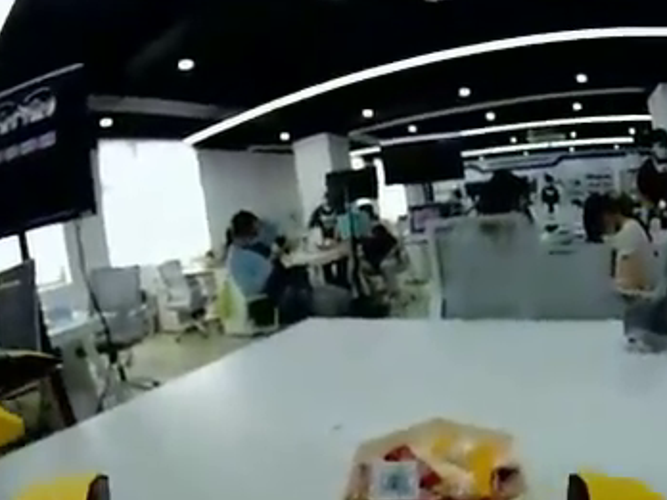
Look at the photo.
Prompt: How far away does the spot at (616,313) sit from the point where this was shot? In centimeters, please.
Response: From where the picture was taken, the spot at (616,313) is about 93.1 cm away.

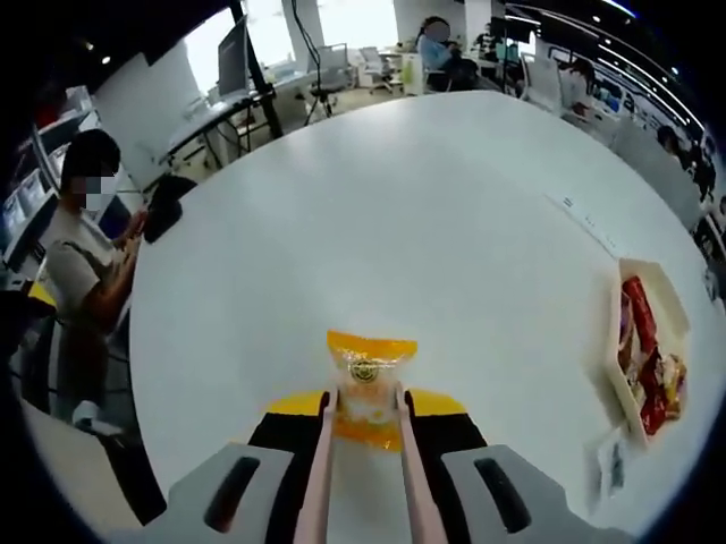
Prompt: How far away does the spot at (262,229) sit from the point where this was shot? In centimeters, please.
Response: From where the picture was taken, the spot at (262,229) is about 25.8 cm away.

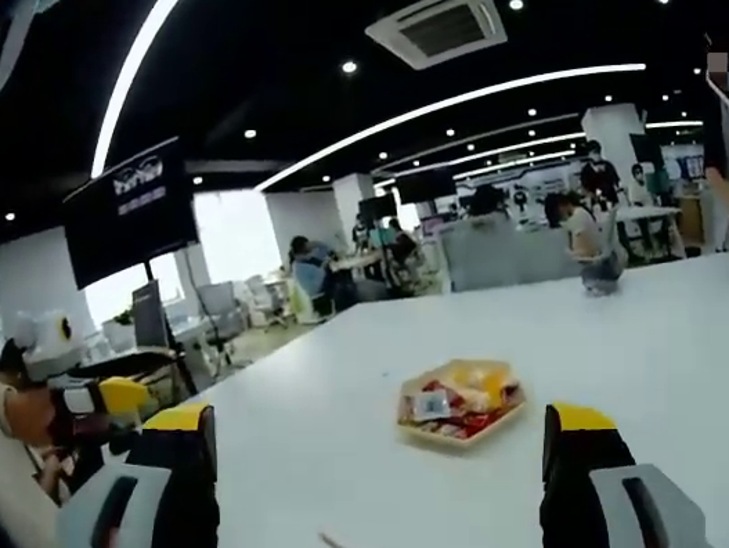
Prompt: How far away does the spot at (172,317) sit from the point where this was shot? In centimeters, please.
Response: From where the picture was taken, the spot at (172,317) is about 233.3 cm away.

